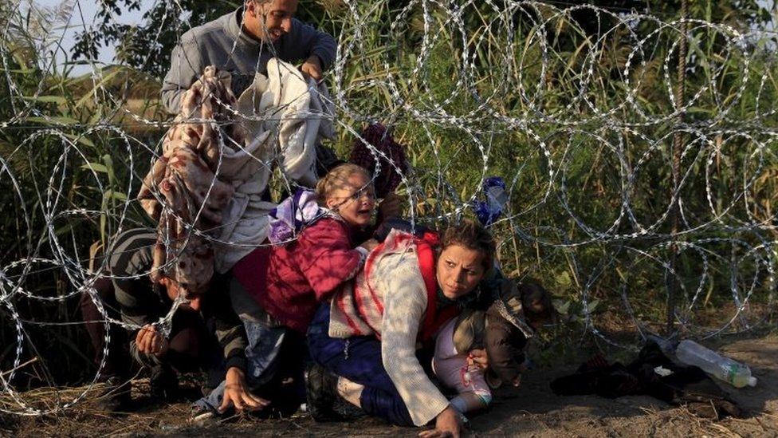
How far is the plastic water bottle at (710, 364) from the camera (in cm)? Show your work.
Edges: (676, 347), (756, 383)
Actual size ≈ 38.9 cm
Size in the image = √((756 - 676)² + (383 - 347)²) = 88 px
Focal length ≈ 1130 px
Distance from the camera = focal length × actual size / size in the image = 1130 × 38.9 / 88 = 499.5 cm
